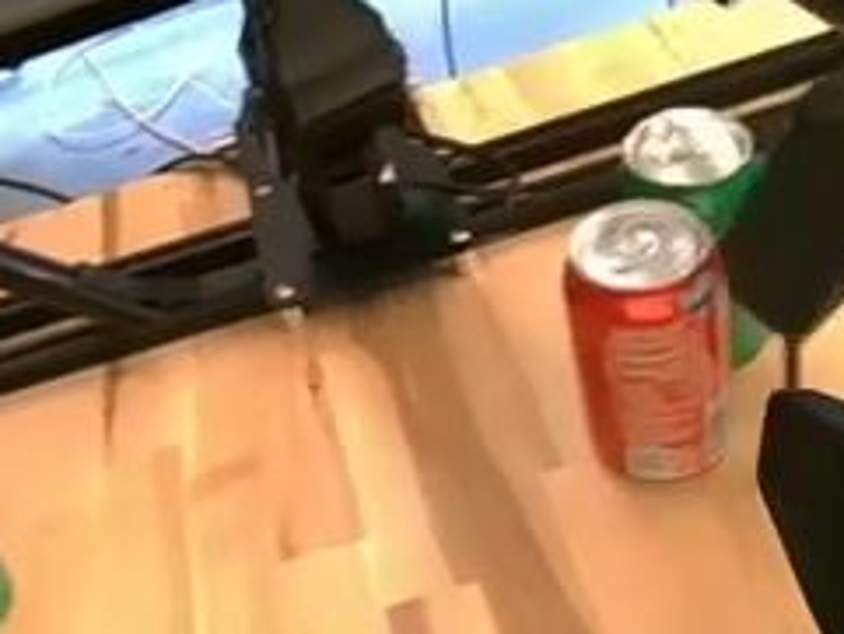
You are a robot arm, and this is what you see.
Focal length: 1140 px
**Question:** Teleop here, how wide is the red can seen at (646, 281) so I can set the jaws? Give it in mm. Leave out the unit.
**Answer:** 62

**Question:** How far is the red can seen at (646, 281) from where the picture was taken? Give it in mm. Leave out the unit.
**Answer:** 450

